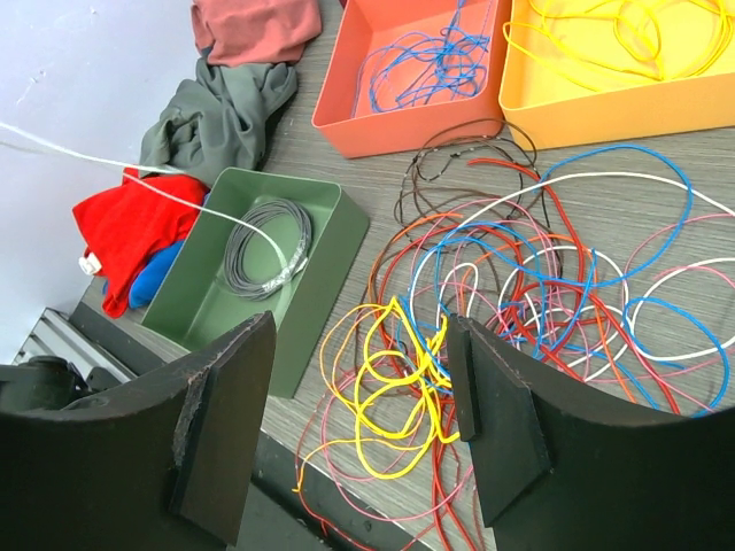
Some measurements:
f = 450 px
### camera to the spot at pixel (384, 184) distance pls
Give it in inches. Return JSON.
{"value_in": 18.1}

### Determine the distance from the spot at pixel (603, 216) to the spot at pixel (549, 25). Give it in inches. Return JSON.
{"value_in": 8.7}

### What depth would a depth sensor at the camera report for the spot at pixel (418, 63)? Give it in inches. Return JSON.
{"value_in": 19.8}

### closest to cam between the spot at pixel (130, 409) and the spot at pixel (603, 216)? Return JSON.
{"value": "spot at pixel (130, 409)"}

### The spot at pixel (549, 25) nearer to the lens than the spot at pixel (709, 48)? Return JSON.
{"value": false}

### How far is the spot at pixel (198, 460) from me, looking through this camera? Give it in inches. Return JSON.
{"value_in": 3.4}

